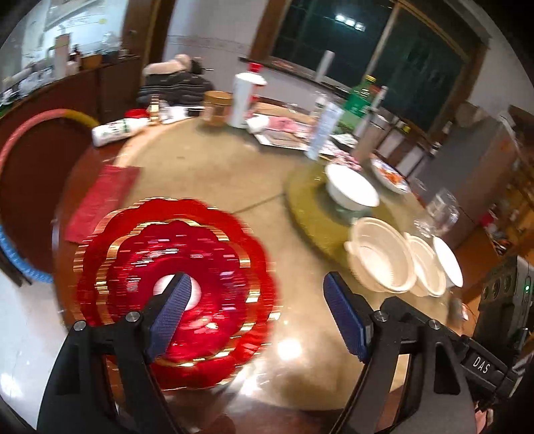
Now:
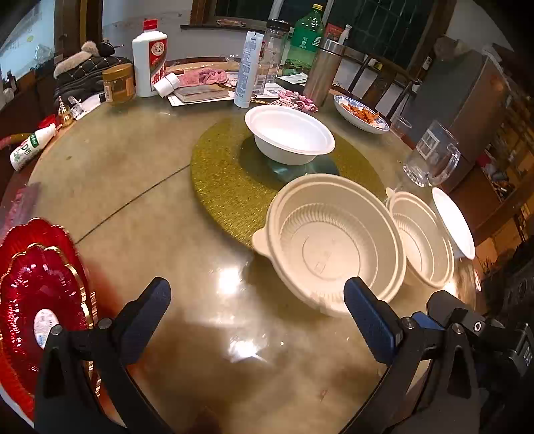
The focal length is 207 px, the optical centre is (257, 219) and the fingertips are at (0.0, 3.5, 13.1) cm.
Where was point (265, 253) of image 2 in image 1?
[356, 254]
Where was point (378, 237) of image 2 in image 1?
[398, 261]
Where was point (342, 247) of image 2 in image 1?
[378, 263]
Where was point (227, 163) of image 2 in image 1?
[308, 198]
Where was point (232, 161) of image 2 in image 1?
[311, 198]
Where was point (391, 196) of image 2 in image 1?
[408, 238]
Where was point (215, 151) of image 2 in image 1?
[301, 188]
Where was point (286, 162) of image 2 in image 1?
[348, 207]
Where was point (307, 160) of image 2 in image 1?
[361, 208]
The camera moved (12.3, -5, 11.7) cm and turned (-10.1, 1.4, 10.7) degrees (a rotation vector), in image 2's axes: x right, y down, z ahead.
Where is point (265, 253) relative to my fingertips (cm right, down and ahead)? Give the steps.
In image 1: (356, 254)
Lens distortion: too large to triangulate
Estimated depth ~ 15.3 cm
Right of the camera = (x - centre x) * depth / focal length = (265 - 257) * 15.3 / 207 = 0.6 cm
Down from the camera = (y - centre y) * depth / focal length = (253 - 219) * 15.3 / 207 = 2.5 cm
Offset = (right, down, depth) - fingertips = (0.6, 2.5, 15.3) - (0.0, 3.5, 13.1) = (0.6, -1.0, 2.2) cm
Between the fingers? no
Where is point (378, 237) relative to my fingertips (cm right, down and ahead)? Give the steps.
In image 1: (398, 261)
Lens distortion: large, but it has little effect on this depth
Corrected for the turn = (398, 261) rotated by (10.1, -1.4, -10.7) degrees = (391, 198)
Disparity in y = 198 - 237 = -39 px
Pixels from centre = 198 - 219 = -21 px
Depth = (focal length * move down - pixels from centre * move ahead) / disparity = (207 * (-5) - (-21) * 11.7) / (-39) = (-1035 - (-245.7)) / (-39) = -789.3 / (-39) = 20.2 cm
Right of the camera ~ 13.7 cm
Down from the camera ~ 2.1 cm
Offset = (right, down, depth) - fingertips = (13.7, 2.1, 20.2) - (0.0, 3.5, 13.1) = (13.7, -1.4, 7.1) cm
Between the fingers? no
